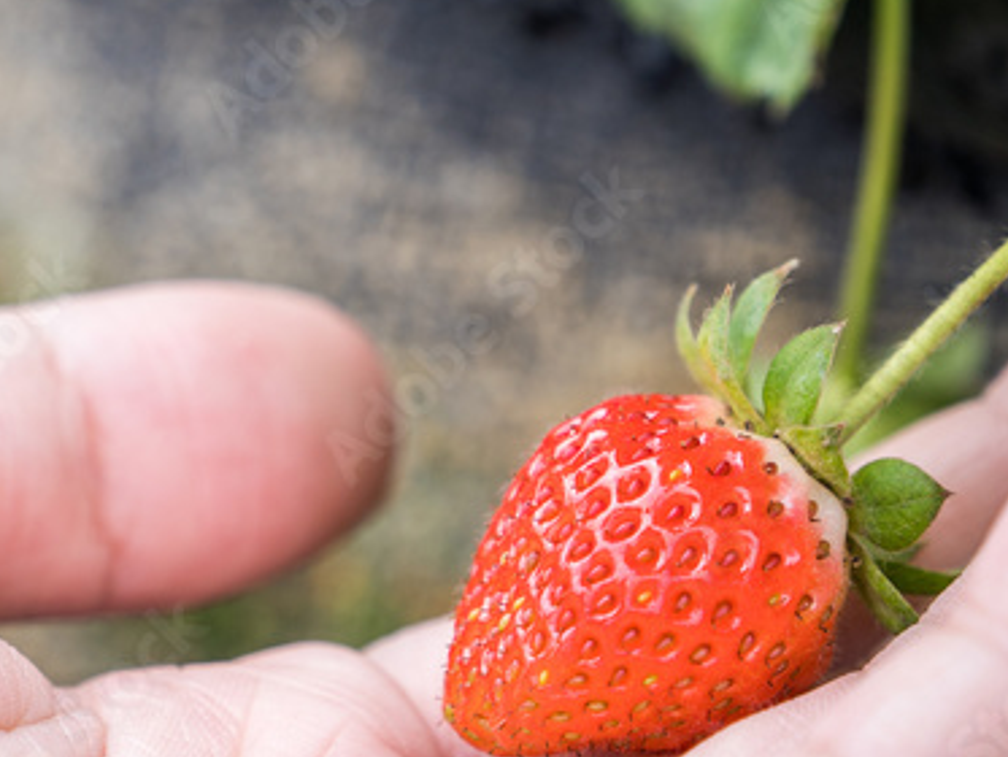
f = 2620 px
Query: Which has more distance from the camera: the red strawberry or the surface at (301, 198)?
Result: the surface at (301, 198)
Query: Report the point-to-point distance between the green calyx at (814, 436) and the red strawberry at (682, 558).
Result: roughly 1.3 centimeters
Query: How far from the camera would you say the green calyx is?
Result: roughly 18.0 centimeters
